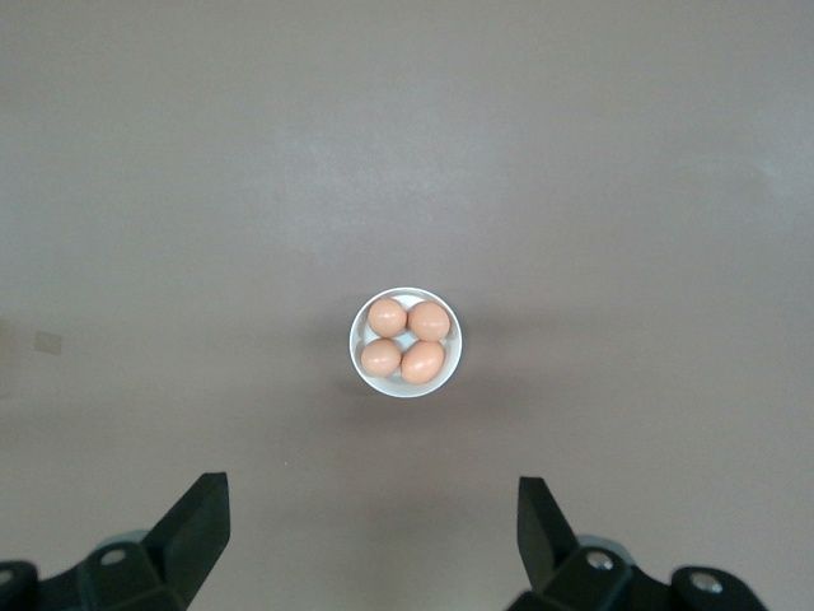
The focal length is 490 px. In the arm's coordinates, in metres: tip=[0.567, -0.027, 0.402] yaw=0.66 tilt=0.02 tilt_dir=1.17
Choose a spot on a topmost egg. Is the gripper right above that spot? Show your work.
Topmost egg: pixel (386, 315)
Spot straight below the gripper: (389, 329)
Gap right in the image ≈ -0.003 m
Gap up in the image ≈ 0.016 m
Image right, in the arm's axes = (cos(yaw), sin(yaw)) = (cos(0.66), sin(0.66)) = (0.790, 0.613)
Image up, in the arm's axes = (-sin(yaw), cos(yaw)) = (-0.613, 0.790)
Move = gap right · image right + gap up · image up = -0.003 · (0.790, 0.613) + 0.016 · (-0.613, 0.790) = (-0.012, 0.011) m
New position = tip + move = (0.567, -0.027) + (-0.012, 0.011) = (0.555, -0.016) m
Length of the move = √((-0.012)² + 0.011²) = 0.016 m
Lined up (within 0.02 m)? 0.016 < 0.02, so yes
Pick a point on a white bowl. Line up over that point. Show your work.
White bowl: pixel (391, 385)
Spot straight below the gripper: (389, 329)
Gap right in the image ≈ 0.001 m
Gap up in the image ≈ -0.063 m
Image right, in the arm's axes = (cos(yaw), sin(yaw)) = (cos(0.66), sin(0.66)) = (0.790, 0.613)
Image up, in the arm's axes = (-sin(yaw), cos(yaw)) = (-0.613, 0.790)
Move = gap right · image right + gap up · image up = 0.001 · (0.790, 0.613) + (-0.063) · (-0.613, 0.790) = (0.039, -0.049) m
New position = tip + move = (0.567, -0.027) + (0.039, -0.049) = (0.606, -0.076) m
Length of the move = √(0.039² + (-0.049)²) = 0.063 m
Lined up before the move (within 0.02 m)? 0.063 ≥ 0.02, so no
